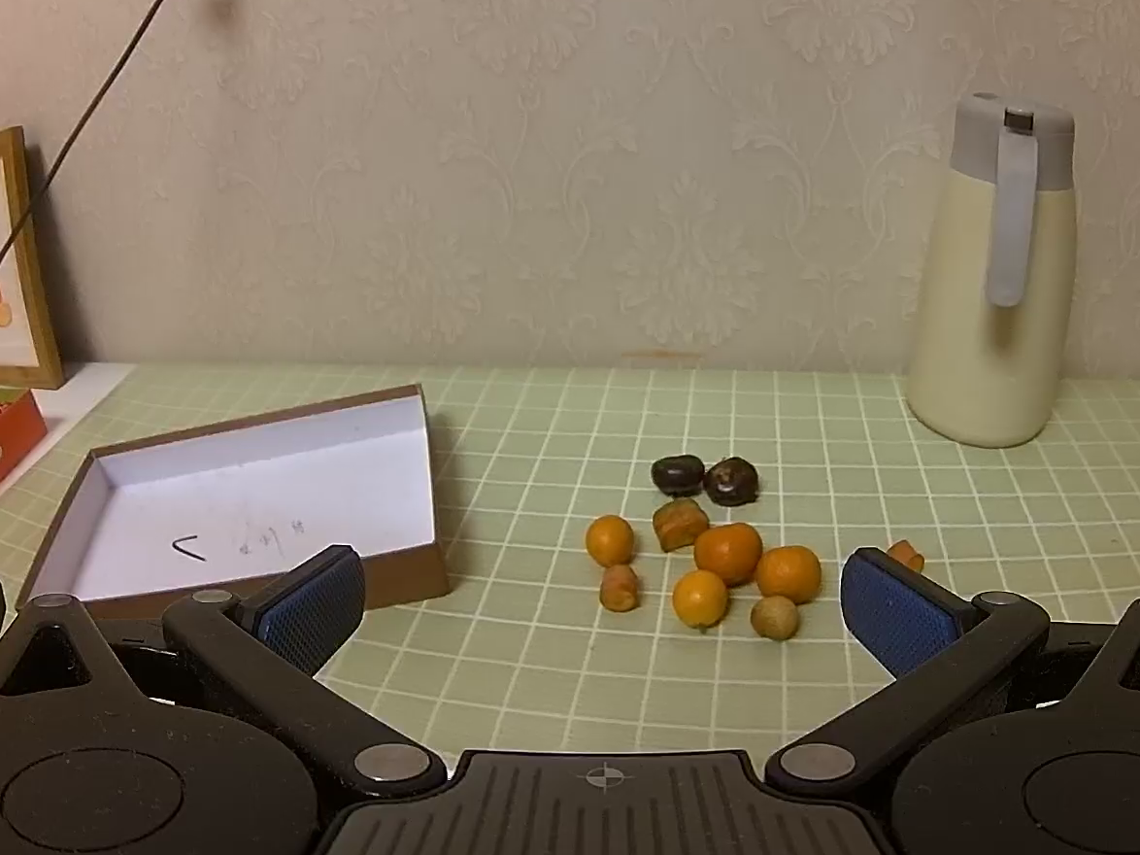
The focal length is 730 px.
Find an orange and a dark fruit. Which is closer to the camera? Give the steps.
Orange: pixel (727, 550), depth: about 42.7 cm
Dark fruit: pixel (679, 476), depth: about 51.3 cm
Depths: 42.7 < 51.3
Answer: orange
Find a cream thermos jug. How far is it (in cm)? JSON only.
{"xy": [996, 288], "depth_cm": 43.3}
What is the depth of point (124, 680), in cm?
6.1
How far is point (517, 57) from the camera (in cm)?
58.5
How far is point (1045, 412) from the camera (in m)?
0.526
